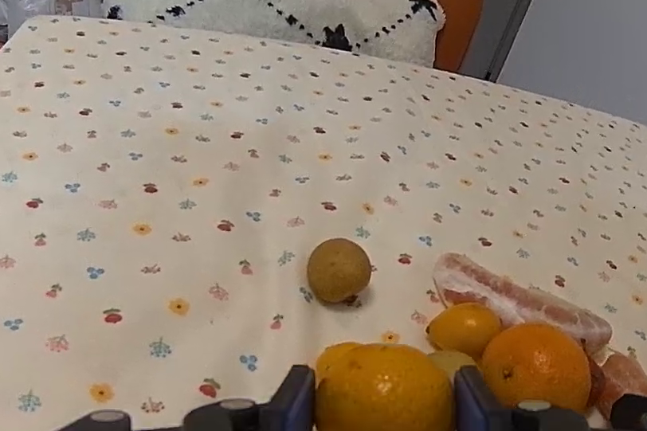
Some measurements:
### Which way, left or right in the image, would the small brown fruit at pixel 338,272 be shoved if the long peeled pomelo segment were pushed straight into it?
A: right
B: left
B

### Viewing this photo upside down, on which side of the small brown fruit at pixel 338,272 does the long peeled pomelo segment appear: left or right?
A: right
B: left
B

